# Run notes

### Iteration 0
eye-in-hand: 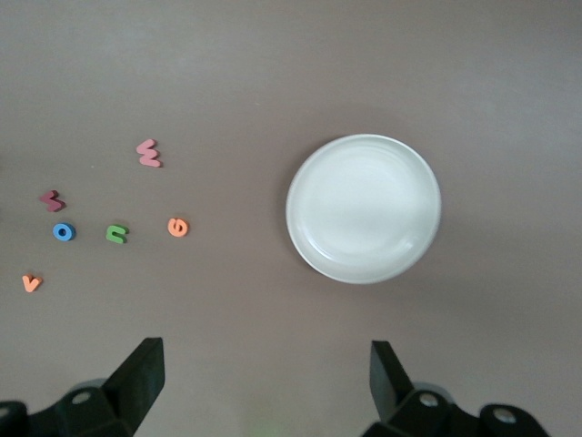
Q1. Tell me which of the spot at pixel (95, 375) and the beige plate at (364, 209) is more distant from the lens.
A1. The spot at pixel (95, 375)

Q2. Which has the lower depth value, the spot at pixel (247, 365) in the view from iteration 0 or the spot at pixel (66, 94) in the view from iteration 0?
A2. The spot at pixel (66, 94) in the view from iteration 0

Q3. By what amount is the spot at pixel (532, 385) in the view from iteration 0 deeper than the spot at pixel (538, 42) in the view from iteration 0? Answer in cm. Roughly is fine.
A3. 13 cm


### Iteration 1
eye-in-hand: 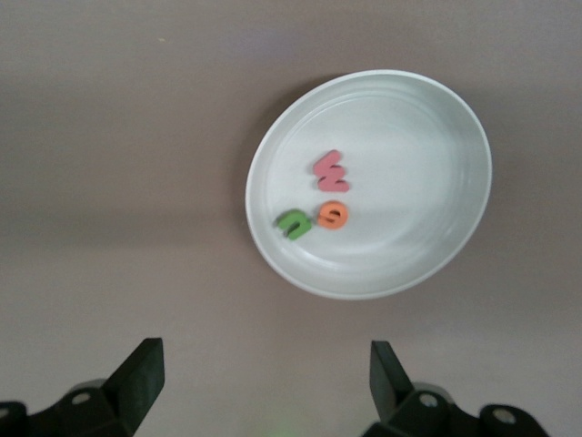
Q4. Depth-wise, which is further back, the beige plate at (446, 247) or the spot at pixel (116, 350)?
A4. The spot at pixel (116, 350)

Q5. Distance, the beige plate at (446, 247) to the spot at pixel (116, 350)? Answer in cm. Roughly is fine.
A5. 36 cm

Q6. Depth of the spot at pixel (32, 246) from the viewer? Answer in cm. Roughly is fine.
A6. 31 cm

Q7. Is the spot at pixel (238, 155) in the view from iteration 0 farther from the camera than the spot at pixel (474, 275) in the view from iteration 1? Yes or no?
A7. Yes

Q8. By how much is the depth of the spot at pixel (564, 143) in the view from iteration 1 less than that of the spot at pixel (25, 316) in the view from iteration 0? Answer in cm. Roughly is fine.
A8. 23 cm

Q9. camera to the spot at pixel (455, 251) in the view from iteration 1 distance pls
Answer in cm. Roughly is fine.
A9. 31 cm

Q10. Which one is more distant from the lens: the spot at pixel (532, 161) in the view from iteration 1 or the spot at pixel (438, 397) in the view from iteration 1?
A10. The spot at pixel (532, 161) in the view from iteration 1

